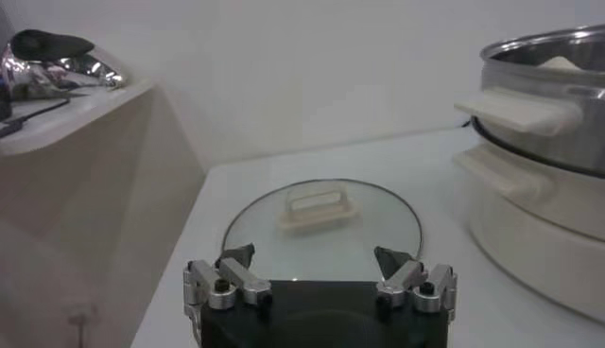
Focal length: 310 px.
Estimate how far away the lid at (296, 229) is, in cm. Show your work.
Physical size ≈ 28.4 cm
Edges: (228, 229), (421, 229)
Apparent size = 421 − 228 = 193 px
Depth = focal length × physical size / apparent size = 310 × 28.4 / 193 = 45.6 cm
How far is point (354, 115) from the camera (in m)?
0.685
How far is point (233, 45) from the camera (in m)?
0.605
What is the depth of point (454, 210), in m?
0.453
